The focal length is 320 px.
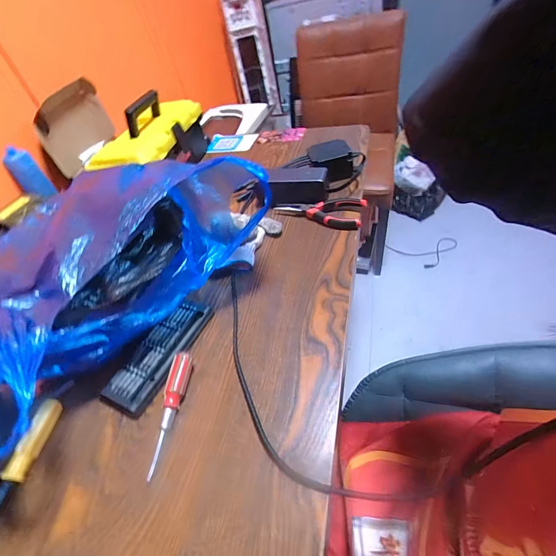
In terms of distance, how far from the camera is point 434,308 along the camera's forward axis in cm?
120.0

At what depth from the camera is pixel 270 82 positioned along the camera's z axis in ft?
4.79

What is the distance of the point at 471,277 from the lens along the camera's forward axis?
1.21 meters

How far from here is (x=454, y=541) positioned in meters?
0.31

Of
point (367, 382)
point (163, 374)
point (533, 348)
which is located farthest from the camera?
point (367, 382)

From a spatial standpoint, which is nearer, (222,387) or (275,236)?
(222,387)

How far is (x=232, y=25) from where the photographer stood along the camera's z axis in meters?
1.28

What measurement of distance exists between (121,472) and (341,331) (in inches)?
11.07

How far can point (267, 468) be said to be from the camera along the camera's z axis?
1.007 ft

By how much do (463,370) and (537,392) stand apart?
9.2cm

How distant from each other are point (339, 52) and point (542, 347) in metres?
1.01

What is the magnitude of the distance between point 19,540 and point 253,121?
124.0 cm

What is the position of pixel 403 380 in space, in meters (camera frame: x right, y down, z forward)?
(0.207, 0.169, 0.531)

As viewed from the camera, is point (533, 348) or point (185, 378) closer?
point (185, 378)

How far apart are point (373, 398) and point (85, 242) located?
1.626 ft

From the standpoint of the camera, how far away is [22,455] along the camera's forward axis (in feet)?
1.11

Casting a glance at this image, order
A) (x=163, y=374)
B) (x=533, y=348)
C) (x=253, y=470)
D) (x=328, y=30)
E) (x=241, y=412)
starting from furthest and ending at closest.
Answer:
(x=328, y=30) → (x=533, y=348) → (x=163, y=374) → (x=241, y=412) → (x=253, y=470)

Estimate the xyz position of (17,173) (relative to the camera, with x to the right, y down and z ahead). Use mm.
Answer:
(-522, -210, 645)

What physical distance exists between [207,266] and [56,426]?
26.3 cm

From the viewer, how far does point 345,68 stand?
1.12 m

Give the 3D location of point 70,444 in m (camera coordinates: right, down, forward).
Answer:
(-0.230, 0.184, 0.356)

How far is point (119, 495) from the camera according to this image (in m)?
0.31
